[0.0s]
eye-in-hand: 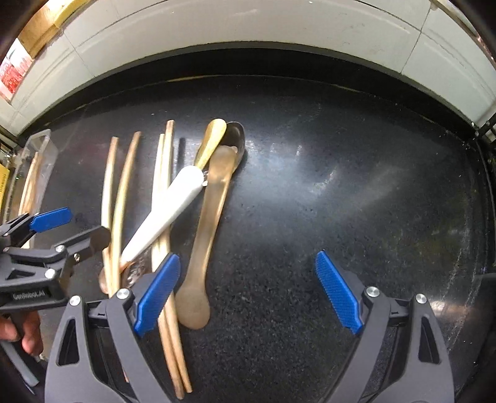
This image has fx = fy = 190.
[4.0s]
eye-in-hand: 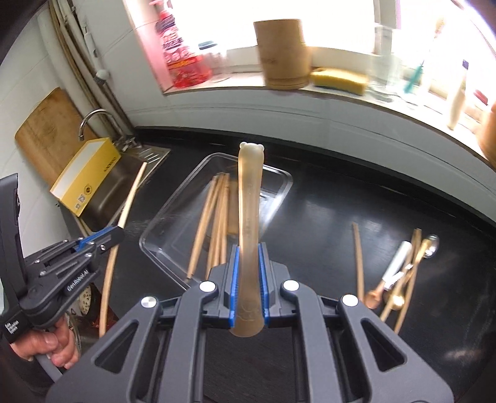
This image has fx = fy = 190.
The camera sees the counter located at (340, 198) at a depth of 35.0 centimetres.
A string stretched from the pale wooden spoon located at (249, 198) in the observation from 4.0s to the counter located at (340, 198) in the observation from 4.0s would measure 28.2 centimetres.
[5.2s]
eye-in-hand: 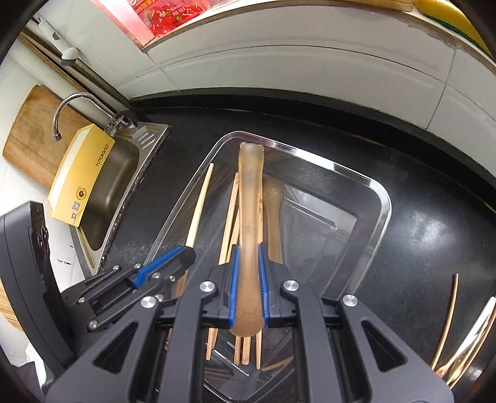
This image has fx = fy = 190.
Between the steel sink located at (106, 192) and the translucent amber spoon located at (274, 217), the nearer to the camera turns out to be the translucent amber spoon.
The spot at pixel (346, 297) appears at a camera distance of 6.6 centimetres.
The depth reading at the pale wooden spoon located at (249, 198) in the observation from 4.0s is 13.6 centimetres.
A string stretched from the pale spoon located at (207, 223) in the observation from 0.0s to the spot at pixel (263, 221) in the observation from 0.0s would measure 4.1 centimetres.
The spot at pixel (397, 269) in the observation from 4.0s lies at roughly 24.4 centimetres from the camera.
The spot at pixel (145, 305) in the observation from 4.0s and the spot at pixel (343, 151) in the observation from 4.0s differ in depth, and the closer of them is the spot at pixel (145, 305) in the observation from 4.0s.
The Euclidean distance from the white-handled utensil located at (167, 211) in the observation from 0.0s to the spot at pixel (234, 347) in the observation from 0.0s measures 11.0 centimetres.
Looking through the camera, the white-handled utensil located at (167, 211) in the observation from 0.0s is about 11.2 centimetres away.
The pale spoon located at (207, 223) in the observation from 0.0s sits 13.3 centimetres from the camera.
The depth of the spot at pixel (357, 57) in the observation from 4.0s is 22.8 centimetres.
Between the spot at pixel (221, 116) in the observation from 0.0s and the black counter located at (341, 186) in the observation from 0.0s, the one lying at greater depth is the spot at pixel (221, 116) in the observation from 0.0s.
